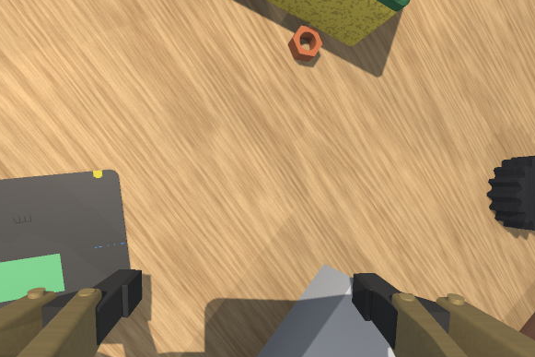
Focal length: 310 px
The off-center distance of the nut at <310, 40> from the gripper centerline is 3 cm to the right.
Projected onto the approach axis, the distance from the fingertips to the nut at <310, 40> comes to 4 cm.
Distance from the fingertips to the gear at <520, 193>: 16 cm.
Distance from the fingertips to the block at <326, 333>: 4 cm.
